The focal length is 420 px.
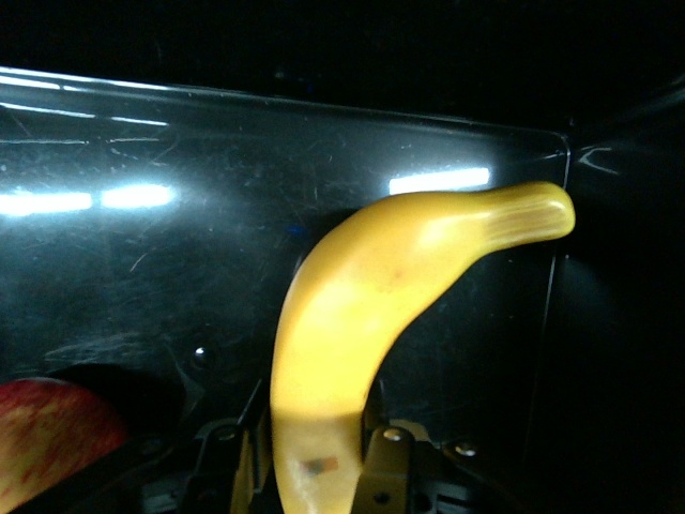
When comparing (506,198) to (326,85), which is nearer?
(506,198)

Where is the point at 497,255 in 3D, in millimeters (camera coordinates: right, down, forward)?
(66, -3, 182)

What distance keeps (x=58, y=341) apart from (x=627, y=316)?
0.726ft

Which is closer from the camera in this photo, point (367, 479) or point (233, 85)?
point (367, 479)

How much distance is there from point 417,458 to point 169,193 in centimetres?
13.2

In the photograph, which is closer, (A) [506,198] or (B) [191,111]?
(A) [506,198]

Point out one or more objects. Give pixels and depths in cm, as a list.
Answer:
- banana (375,290): 12.3 cm
- box wall (215,140): 16.4 cm

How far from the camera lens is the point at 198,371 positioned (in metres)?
0.175

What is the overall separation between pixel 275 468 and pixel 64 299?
10.9cm

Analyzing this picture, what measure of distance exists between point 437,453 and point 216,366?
0.100 m

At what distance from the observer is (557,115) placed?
16.3 cm

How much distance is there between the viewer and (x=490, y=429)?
190 mm

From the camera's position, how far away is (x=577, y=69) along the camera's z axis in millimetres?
126

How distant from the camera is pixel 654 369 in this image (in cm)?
14.0

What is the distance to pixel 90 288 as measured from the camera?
0.167 metres

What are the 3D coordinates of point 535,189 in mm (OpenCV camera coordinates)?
(57, -22, 123)

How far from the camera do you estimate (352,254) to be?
12.3 centimetres

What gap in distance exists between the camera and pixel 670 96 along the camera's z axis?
0.438 feet
